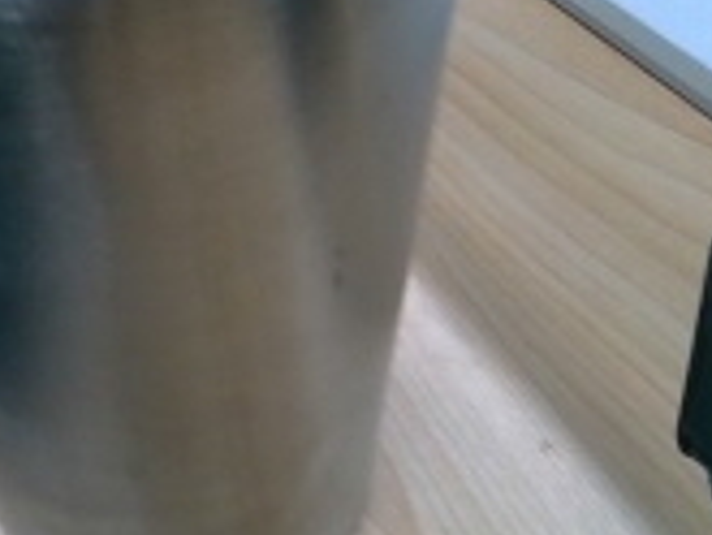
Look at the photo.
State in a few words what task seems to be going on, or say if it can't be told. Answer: Unclear, possibly approaching a metal container
Estimate the distance that separates the steel tumbler near x=88, y=153 and point x=507, y=304. Answer: Around 6.9in, point to point.
If I'm looking through this camera, how far away is point x=683, y=36? Answer: It's 11.3in away.
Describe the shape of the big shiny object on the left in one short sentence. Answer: It looks like a cylinder that narrows slightly towards the bottom.
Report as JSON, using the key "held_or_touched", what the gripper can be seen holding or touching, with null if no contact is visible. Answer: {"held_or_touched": null}
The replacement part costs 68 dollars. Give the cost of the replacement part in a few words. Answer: 68 dollars
